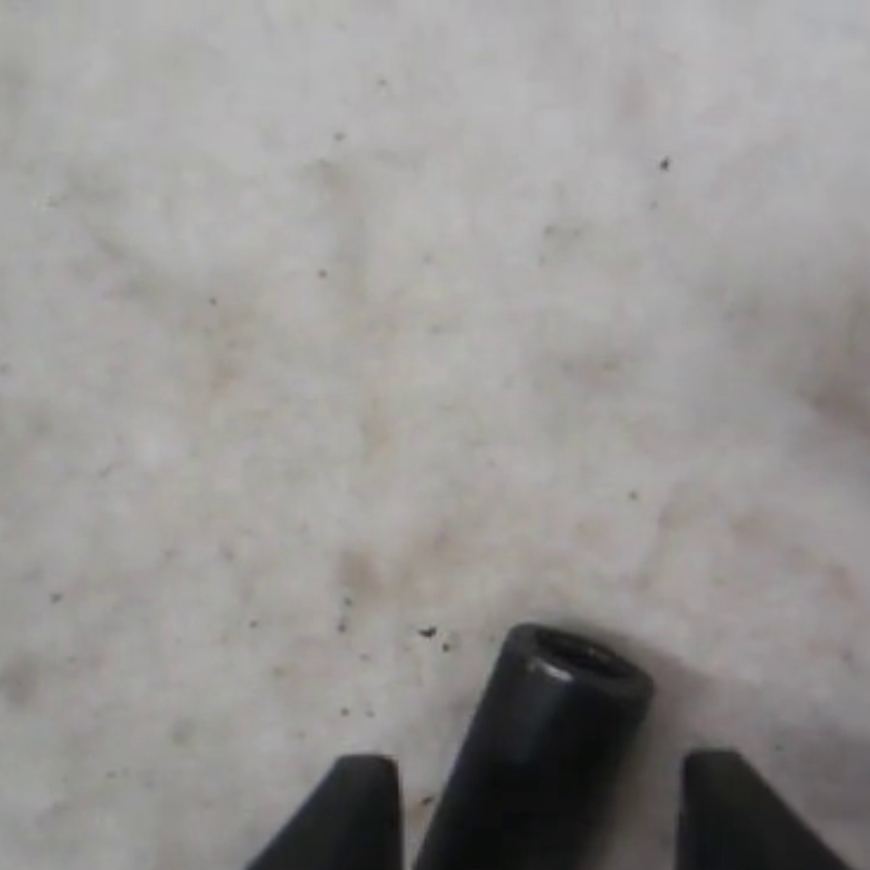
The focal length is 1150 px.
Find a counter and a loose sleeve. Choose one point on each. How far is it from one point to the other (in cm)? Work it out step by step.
Counter: at (847, 284), depth ≈ 13.0 cm
Loose sleeve: at (529, 831), depth ≈ 12.7 cm
Gap in the image plane ≈ 7.0 cm
Depth gap = 13.0 − 12.7 = 0.3 cm
Distance = √(gap in the image plane² + depth gap²) = √(7.0² + 0.3²) = 7.0 cm
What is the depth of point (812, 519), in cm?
13.3
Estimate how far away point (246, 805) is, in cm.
14.6
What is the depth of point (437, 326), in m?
0.137
